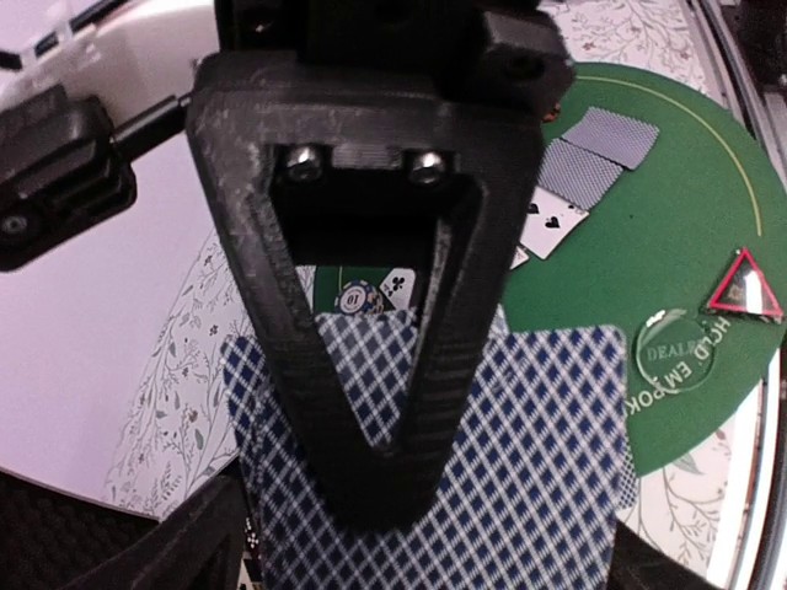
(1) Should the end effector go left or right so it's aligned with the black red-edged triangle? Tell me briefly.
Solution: Confirmed: right.
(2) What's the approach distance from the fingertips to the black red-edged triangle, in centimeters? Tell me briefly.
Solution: Approximately 14.2 cm.
